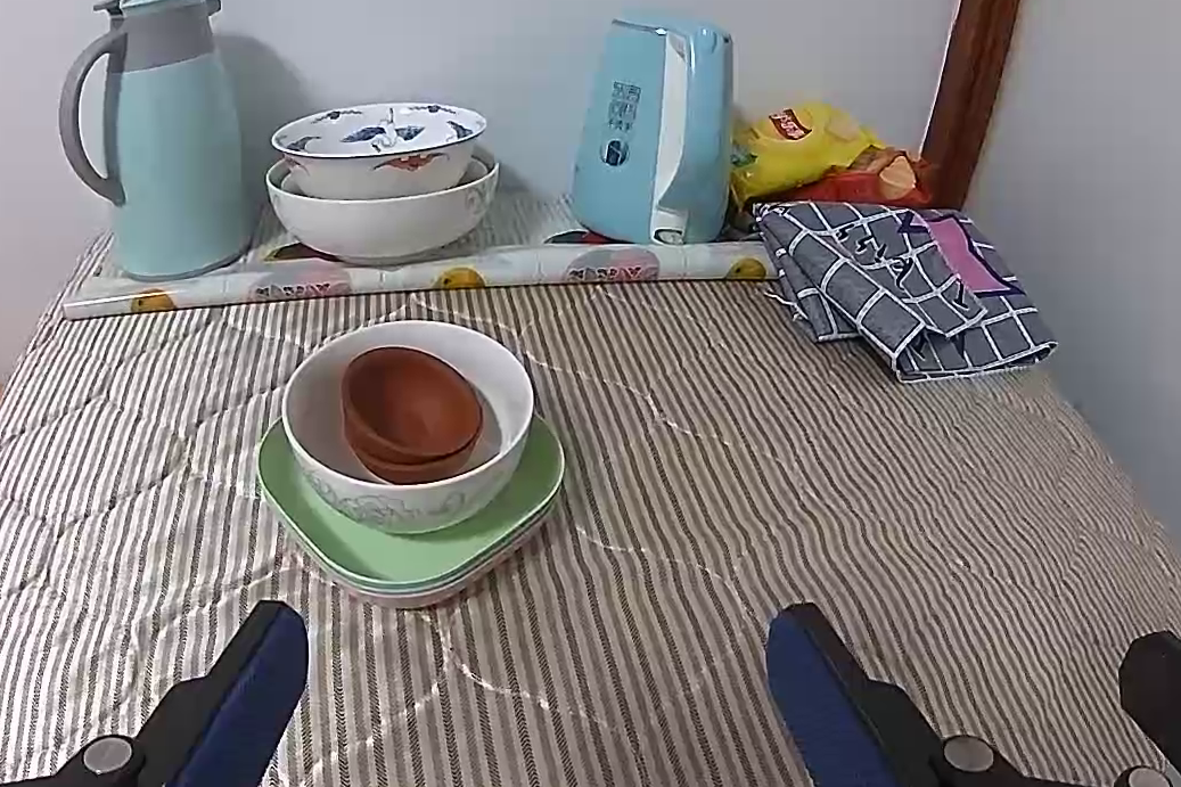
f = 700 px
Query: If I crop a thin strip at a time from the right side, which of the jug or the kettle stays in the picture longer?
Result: The jug
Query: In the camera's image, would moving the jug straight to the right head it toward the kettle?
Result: Yes
